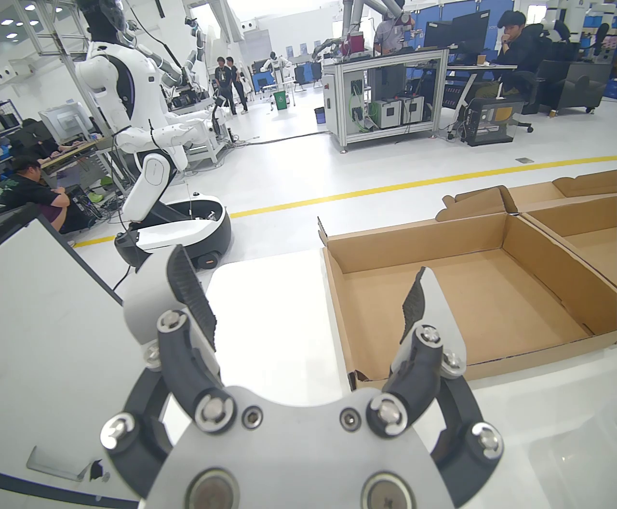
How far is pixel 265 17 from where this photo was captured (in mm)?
4434

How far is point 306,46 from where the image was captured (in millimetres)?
4580

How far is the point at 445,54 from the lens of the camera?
2.23 meters

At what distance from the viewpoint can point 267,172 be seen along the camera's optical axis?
2748 millimetres

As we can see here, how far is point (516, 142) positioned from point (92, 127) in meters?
5.27

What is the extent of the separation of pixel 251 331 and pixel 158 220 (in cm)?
150.1

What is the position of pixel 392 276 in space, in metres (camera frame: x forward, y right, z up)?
(0.391, 0.156, -0.032)

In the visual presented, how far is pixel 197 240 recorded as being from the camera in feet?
4.70

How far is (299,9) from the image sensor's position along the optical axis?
169.10 inches

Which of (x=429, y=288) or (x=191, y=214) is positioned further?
(x=191, y=214)

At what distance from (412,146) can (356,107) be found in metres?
0.80

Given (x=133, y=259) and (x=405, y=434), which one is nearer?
(x=405, y=434)

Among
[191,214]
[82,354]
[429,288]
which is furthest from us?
[191,214]

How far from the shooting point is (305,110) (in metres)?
4.77

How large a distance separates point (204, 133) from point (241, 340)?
40.81 inches

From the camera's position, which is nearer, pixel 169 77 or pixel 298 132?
pixel 169 77

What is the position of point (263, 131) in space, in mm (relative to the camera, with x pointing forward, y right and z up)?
(4269, -695, 2369)

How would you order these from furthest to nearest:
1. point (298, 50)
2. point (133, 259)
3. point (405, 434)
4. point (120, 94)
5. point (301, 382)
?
point (298, 50) > point (133, 259) > point (120, 94) > point (301, 382) > point (405, 434)

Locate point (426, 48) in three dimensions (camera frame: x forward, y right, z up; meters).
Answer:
(2.356, 1.385, 2.297)

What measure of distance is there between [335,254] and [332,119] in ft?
10.08

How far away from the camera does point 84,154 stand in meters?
2.79

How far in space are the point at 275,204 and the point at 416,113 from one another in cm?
205.5

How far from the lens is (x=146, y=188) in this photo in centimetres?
131.9
